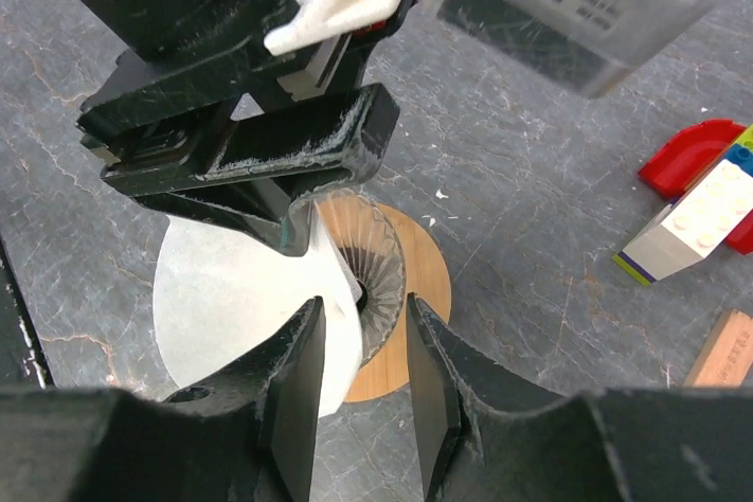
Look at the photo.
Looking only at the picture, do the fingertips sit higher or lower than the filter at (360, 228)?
lower
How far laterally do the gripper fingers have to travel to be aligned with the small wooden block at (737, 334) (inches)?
10.1 inches right
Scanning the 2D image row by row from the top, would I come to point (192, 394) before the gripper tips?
no
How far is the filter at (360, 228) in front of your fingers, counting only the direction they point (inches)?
4.1 inches
